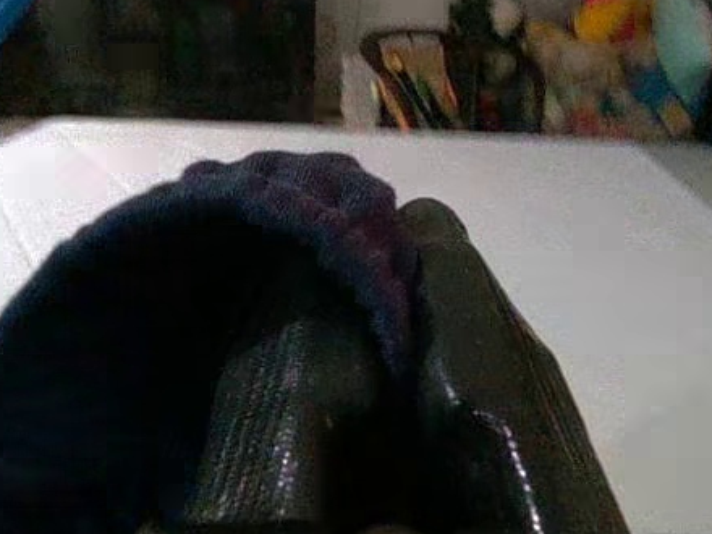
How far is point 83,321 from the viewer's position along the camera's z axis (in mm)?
80

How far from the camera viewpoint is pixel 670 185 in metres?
0.730

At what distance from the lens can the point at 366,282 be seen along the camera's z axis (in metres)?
0.066

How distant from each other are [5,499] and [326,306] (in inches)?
2.38

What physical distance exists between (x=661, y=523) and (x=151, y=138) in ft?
2.363

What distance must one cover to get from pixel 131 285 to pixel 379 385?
34 mm

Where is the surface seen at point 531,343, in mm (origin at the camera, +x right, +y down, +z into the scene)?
(17, 8, 68)

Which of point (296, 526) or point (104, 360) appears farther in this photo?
point (104, 360)

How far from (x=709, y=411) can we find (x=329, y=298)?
366mm

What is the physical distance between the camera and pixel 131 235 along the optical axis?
73 millimetres

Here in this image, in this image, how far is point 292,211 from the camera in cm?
6.6

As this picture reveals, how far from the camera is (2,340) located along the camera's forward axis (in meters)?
0.080

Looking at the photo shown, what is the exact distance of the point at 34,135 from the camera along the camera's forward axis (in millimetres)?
834

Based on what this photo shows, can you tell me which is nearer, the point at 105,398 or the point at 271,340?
the point at 271,340

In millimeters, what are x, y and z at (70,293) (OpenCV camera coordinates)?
(-34, 3, 77)

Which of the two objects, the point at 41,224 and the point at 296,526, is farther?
the point at 41,224

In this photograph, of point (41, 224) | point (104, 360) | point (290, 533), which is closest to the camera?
point (290, 533)

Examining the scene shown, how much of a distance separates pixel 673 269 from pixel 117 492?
1.703 ft

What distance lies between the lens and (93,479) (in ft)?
0.320

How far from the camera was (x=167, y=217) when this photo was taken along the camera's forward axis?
0.232 ft

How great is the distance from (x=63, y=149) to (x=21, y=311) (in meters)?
0.784

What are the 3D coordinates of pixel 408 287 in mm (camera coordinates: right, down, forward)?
(6, 2, 74)

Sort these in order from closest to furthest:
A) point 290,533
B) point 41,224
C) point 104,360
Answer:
point 290,533
point 104,360
point 41,224
